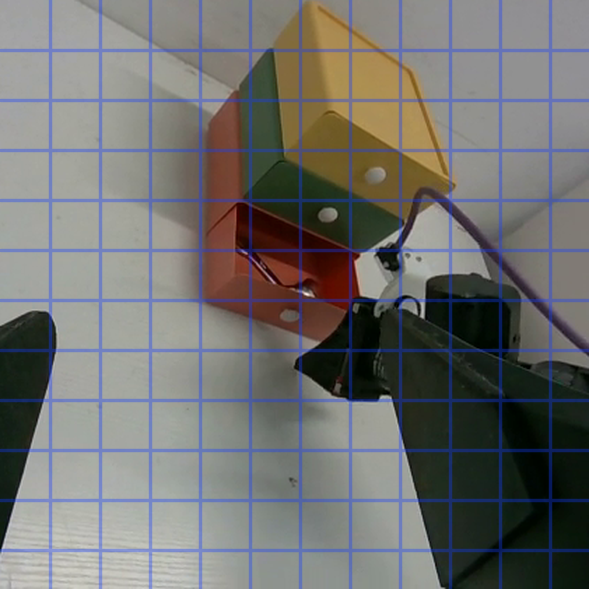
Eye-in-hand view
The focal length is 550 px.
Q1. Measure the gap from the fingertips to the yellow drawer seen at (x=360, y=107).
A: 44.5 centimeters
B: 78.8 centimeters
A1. A

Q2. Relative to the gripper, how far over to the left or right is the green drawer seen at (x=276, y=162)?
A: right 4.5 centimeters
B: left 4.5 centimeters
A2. A

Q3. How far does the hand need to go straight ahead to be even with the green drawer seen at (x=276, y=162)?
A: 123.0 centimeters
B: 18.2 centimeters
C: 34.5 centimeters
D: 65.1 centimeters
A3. C

